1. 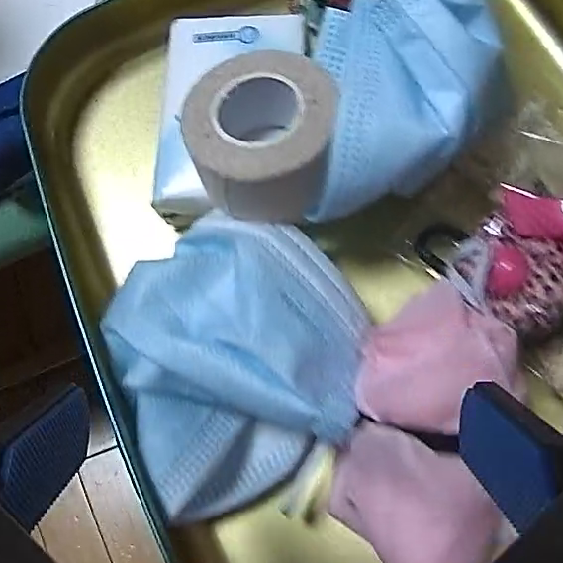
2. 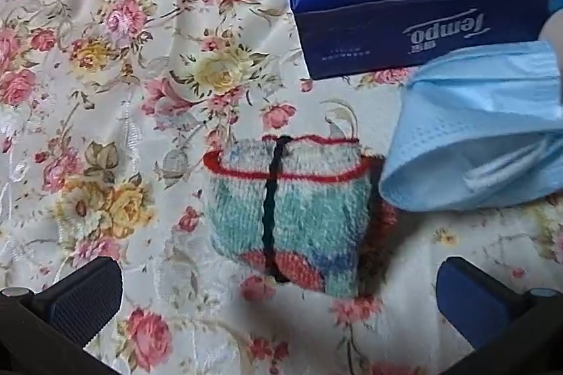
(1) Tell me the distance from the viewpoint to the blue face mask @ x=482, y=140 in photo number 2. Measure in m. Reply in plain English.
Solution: It's 0.149 m away.
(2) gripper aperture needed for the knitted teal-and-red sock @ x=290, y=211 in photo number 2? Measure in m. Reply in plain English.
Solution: My estimate is 0.058 m.
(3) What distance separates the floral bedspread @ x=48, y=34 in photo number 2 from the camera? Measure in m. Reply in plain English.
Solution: Around 0.263 m.
